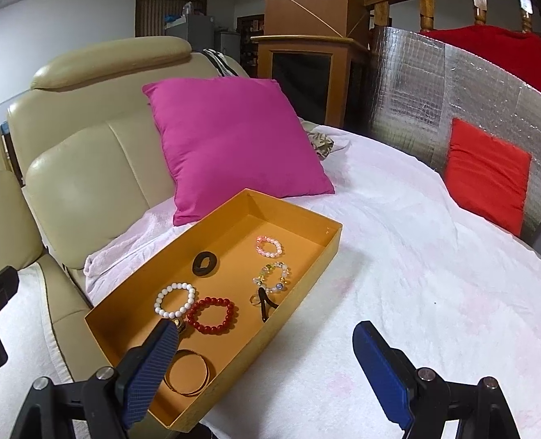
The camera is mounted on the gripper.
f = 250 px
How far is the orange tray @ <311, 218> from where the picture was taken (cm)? 41.2 cm, roughly.
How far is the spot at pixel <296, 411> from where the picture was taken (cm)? 22.4 cm, roughly.
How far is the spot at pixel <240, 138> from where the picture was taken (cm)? 49.9 cm, roughly.
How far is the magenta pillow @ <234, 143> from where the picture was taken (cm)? 49.0 cm, roughly.
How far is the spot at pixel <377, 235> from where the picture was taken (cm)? 47.3 cm, roughly.
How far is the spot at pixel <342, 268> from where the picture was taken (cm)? 39.6 cm, roughly.
